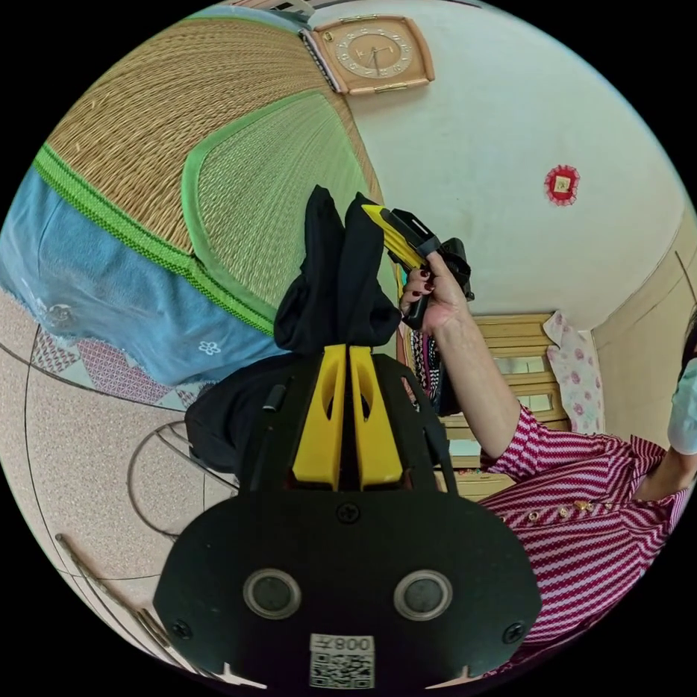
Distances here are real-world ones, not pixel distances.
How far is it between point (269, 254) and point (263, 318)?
0.073 m

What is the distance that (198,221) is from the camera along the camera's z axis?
11.6 centimetres

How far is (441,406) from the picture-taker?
138.8cm

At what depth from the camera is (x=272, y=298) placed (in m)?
0.208

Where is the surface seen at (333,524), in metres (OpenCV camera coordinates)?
(-0.004, 0.045, 0.043)

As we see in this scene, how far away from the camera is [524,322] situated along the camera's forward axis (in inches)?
67.81

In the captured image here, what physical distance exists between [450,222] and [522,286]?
39.84 inches

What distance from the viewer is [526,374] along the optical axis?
1.602m

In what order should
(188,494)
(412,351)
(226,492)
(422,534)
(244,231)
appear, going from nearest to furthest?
(422,534)
(244,231)
(188,494)
(226,492)
(412,351)

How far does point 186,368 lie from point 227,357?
0.073 m

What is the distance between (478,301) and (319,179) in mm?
1944

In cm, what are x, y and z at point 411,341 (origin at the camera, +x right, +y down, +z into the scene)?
(33.0, -3.8, 107.4)

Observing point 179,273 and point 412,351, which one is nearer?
point 179,273

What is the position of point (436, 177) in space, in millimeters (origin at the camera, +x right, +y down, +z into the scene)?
(466, -907, 837)

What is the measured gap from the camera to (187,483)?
531 mm

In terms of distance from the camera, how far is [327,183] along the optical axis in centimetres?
38.5

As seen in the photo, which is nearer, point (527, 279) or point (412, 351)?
point (412, 351)

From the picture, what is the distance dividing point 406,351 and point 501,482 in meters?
1.576

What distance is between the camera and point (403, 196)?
0.991m

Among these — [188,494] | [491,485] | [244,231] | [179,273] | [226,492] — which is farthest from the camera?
[491,485]

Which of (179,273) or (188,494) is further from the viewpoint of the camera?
(188,494)

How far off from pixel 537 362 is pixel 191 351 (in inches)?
98.00

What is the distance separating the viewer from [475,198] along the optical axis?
2.915ft
